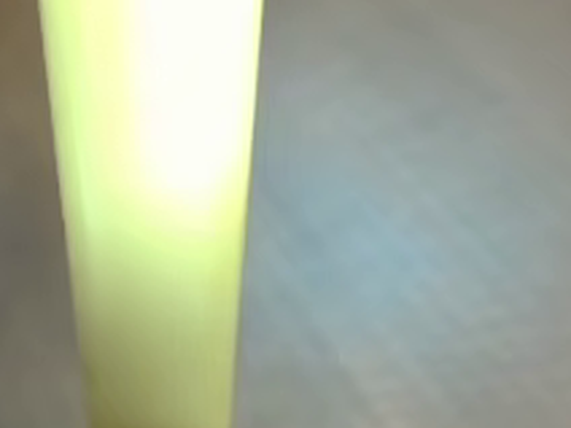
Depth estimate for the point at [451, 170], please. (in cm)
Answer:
About 18 centimeters.
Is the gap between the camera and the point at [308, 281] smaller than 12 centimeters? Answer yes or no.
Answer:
No.
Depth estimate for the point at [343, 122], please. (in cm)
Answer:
About 18 centimeters.
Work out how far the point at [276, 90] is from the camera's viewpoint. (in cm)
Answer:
About 17 centimeters.
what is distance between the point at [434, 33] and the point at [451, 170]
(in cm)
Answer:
About 3 centimeters.
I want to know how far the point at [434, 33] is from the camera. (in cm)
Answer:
About 18 centimeters.
